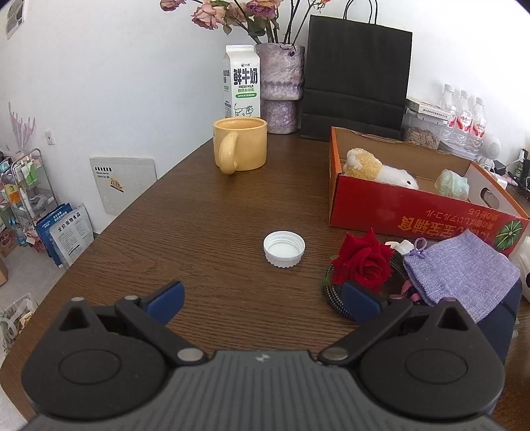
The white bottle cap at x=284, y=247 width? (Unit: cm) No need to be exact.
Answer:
I'd estimate 4 cm.
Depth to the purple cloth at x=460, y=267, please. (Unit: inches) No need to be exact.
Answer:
I'd say 7 in.
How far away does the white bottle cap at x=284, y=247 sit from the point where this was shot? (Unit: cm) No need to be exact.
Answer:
24 cm.
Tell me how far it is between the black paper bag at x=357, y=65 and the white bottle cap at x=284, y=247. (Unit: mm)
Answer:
Roughly 494 mm in a straight line.
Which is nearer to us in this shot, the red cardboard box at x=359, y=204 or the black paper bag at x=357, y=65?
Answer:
The red cardboard box is in front.
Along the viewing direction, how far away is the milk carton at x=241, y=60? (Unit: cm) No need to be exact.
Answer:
It's about 47 cm away.
